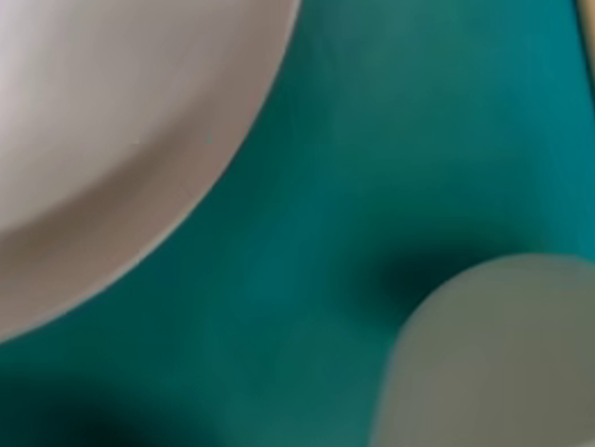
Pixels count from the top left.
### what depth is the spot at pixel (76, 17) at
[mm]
162mm

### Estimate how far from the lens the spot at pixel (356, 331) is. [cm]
18.2cm

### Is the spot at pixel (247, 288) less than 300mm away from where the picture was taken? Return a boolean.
true

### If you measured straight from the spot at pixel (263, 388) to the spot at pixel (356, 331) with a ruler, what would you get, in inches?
1.1in

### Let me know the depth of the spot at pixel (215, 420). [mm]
184mm

